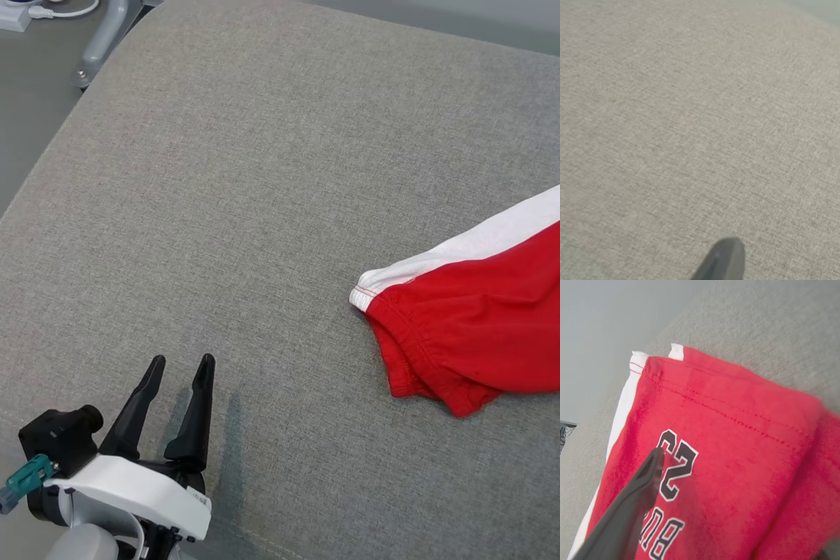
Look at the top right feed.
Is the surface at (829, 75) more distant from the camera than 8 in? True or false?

True

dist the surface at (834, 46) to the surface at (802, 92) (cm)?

11.2 cm

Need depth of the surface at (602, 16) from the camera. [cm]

33.9 cm

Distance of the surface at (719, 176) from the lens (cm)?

21.7 cm

